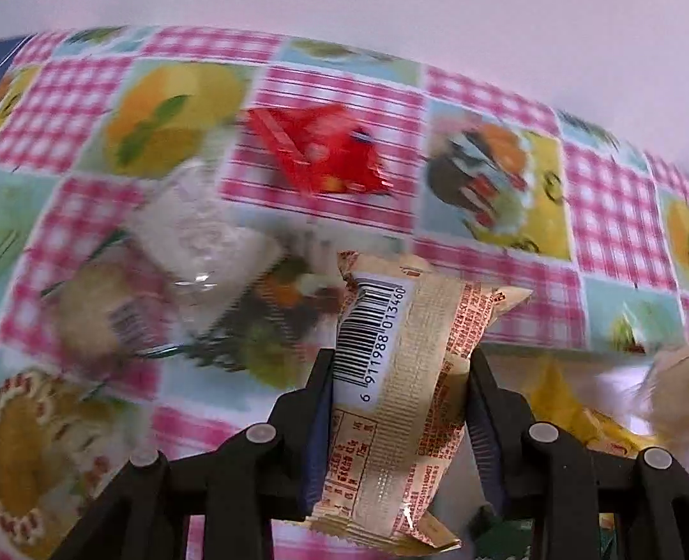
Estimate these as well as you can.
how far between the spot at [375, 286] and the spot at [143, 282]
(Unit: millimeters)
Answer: approx. 132 millimeters
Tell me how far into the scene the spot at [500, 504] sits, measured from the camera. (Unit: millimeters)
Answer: approx. 65 millimeters
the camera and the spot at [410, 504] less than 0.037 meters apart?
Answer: no
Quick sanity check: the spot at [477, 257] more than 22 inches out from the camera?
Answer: no
